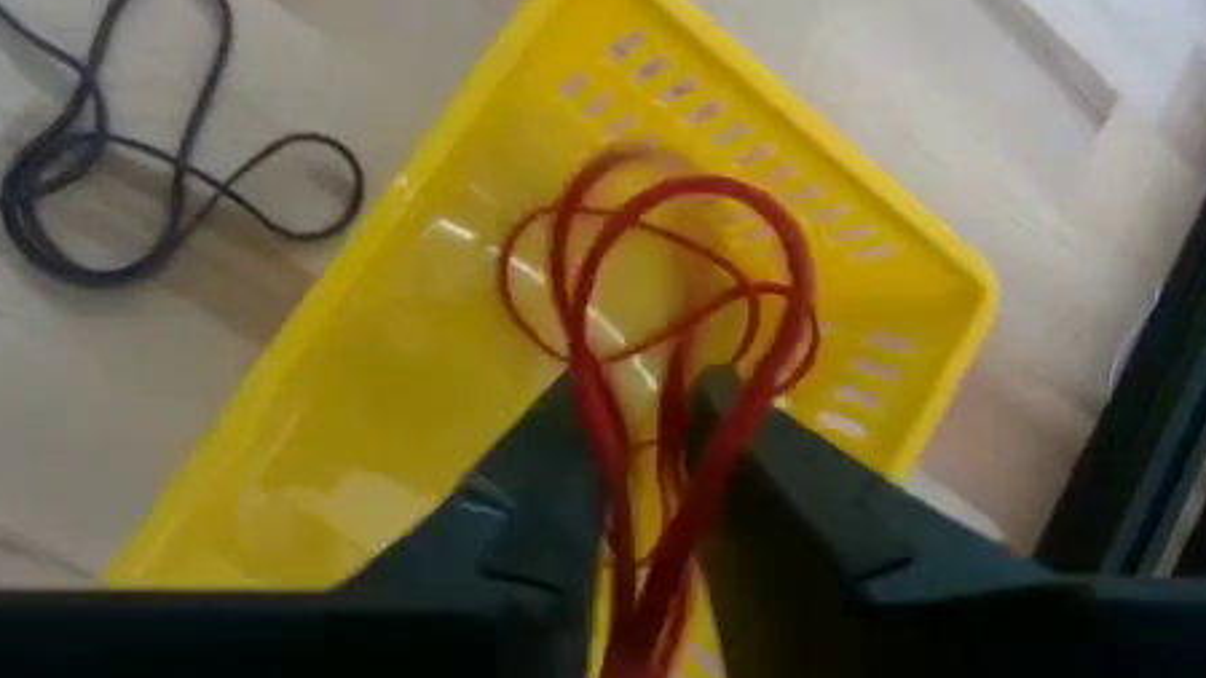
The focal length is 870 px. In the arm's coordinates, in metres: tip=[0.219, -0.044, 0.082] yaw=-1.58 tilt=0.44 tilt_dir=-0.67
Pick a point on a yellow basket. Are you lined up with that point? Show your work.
Yellow basket: at (400, 373)
Spot straight below the gripper: (513, 337)
Offset right in the picture ≈ -0.026 m
Offset up in the picture ≈ -0.007 m
Picture right, in the arm's axes = (cos(yaw), sin(yaw)) = (cos(-1.58), sin(-1.58)) = (-0.009, -1.000)
Picture up, in the arm's axes = (-sin(yaw), cos(yaw)) = (1.000, -0.009)
Move = offset right * picture right + offset up * picture up = -0.026 * (-0.009, -1.000) + (-0.007) * (1.000, -0.009) = (-0.007, 0.026) m
New position = tip + move = (0.219, -0.044) + (-0.007, 0.026) = (0.212, -0.018) m
Length of the move = sqrt((-0.007)^2 + 0.026^2) = 0.027 m
Lined up (within 0.02 m)? 0.027 >= 0.02, so no
